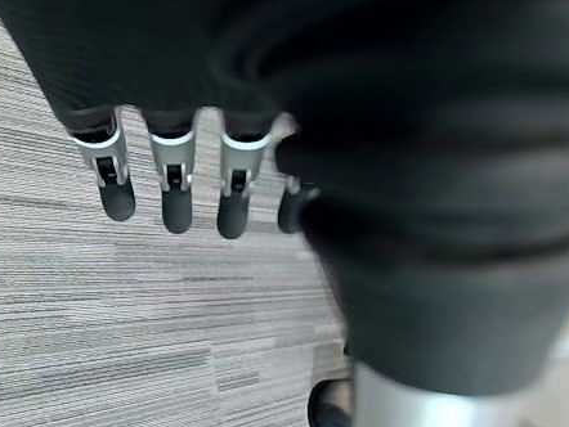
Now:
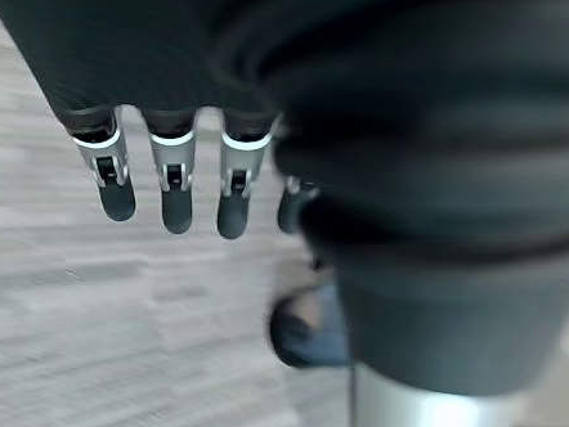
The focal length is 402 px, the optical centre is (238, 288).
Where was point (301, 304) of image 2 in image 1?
[338, 390]
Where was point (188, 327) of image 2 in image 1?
[245, 414]
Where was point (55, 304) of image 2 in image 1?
[140, 397]
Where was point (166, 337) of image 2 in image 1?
[227, 425]
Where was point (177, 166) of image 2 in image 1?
on the gripper
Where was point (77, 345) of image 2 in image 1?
out of view
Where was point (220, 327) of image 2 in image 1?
[270, 413]
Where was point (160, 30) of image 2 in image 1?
on the gripper
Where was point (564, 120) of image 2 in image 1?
on the gripper
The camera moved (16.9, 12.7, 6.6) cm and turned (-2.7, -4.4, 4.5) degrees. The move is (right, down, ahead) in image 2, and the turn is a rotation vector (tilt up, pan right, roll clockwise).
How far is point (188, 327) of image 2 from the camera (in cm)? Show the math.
Match in image 1: (245, 414)
Lens distortion: small
Corrected for the turn = (245, 414) rotated by (2.7, 4.4, -4.5) degrees = (285, 392)
Parallax in x = 285 - 188 = 97 px
Pixels from centre = 285 - 238 = 47 px
Depth = (focal length * move right - pixels from centre * move ahead) / parallax = (402 * 16.9 - 47 * 6.6) / 97 = (6793.8 - 310.2) / 97 = 6483.6 / 97 = 66.8 cm
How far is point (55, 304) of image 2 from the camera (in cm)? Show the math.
Match in image 1: (140, 397)
Lens distortion: small
Corrected for the turn = (140, 397) rotated by (2.7, 4.4, -4.5) degrees = (181, 381)
Parallax in x = 181 - 55 = 126 px
Pixels from centre = 181 - 238 = -57 px
Depth = (focal length * move right - pixels from centre * move ahead) / parallax = (402 * 16.9 - (-57) * 6.6) / 126 = (6793.8 - (-376.2)) / 126 = 7170 / 126 = 56.9 cm
